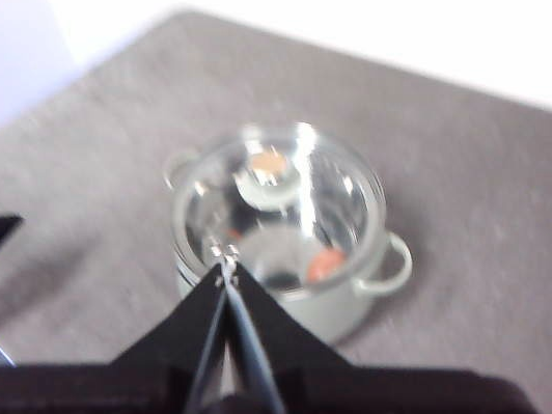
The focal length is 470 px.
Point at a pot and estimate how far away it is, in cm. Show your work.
Pixel: (285, 200)
Edge pixels: (174, 248), (384, 221)
Span in the image = √((384 − 174)² + (248 − 221)²) = 212 px
Physical span ≈ 22.2 cm
Depth = focal length × physical span ÷ span in the image = 470 × 22.2 ÷ 212 = 49.2 cm
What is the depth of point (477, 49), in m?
0.77
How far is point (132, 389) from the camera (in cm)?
5.4
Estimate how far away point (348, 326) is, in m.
0.51
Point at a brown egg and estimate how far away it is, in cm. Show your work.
Pixel: (325, 264)
Edge pixels: (307, 278), (340, 250)
Span in the image = √((340 − 307)² + (278 − 250)²) = 43 px
Physical span ≈ 4.9 cm
Depth = focal length × physical span ÷ span in the image = 470 × 4.9 ÷ 43 = 53.6 cm
